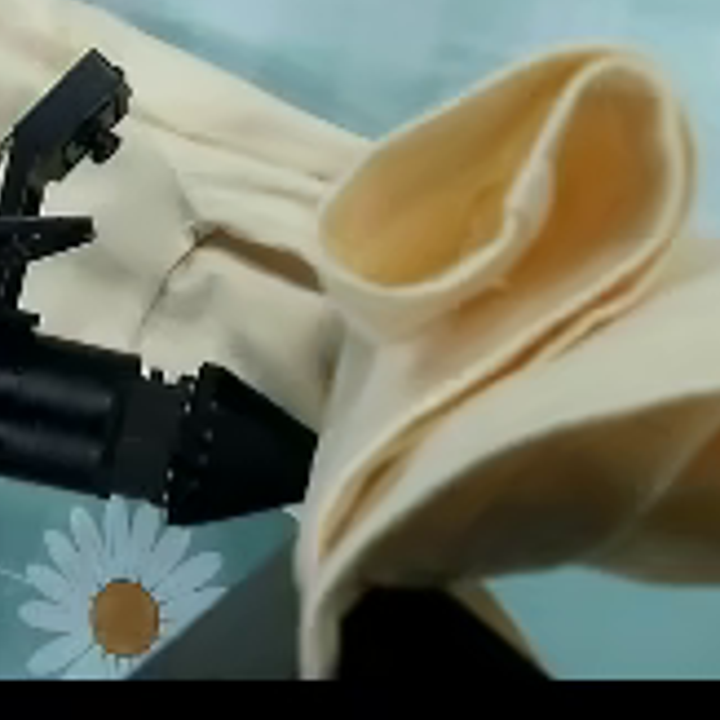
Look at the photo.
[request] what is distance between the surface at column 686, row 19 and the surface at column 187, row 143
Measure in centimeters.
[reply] 22.5 centimeters
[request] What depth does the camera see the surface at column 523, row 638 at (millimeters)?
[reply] 438 millimeters
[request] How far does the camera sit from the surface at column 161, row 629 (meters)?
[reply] 0.482 meters
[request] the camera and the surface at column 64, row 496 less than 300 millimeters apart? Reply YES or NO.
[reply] NO
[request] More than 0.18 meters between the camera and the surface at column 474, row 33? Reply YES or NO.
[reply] YES
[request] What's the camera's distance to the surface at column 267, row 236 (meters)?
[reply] 0.460 meters
